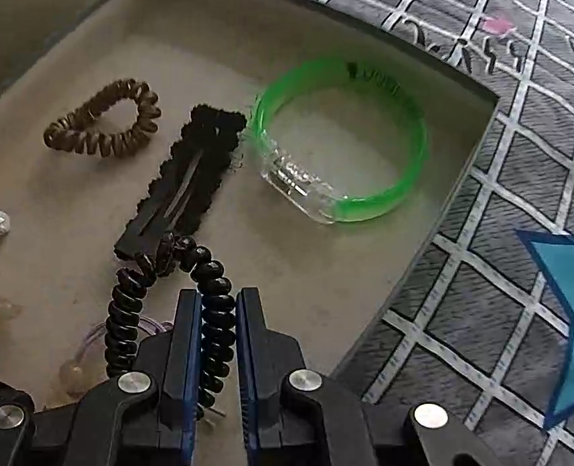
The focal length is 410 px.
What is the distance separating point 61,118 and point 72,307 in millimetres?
95

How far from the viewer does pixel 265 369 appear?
0.285 feet

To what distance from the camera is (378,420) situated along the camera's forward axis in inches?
3.01

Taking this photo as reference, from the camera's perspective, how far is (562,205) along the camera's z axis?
17.1 cm

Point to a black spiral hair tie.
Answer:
[159,285]

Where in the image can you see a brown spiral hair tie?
(103,128)

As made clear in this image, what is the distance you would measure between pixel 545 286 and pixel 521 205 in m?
0.039

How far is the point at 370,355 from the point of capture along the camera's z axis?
152 millimetres

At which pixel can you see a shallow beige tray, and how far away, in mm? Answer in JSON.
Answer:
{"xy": [359, 278], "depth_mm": 160}

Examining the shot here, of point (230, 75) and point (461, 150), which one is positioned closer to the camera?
point (461, 150)

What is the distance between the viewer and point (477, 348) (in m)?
0.151

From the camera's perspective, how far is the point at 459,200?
0.174 metres

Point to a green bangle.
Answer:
(335, 148)

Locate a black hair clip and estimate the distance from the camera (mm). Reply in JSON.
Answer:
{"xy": [182, 181], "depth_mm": 169}

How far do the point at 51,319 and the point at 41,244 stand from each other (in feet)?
0.123

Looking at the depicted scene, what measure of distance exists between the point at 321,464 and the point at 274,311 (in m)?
0.094

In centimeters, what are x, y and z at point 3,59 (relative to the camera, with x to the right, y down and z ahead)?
(-30.2, -18.8, 34.0)

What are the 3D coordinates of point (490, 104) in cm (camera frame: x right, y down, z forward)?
(8.8, -5.1, 15.4)

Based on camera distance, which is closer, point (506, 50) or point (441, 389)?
point (441, 389)

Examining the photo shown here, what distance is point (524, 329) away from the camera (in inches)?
5.97

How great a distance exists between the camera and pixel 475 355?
15.0cm
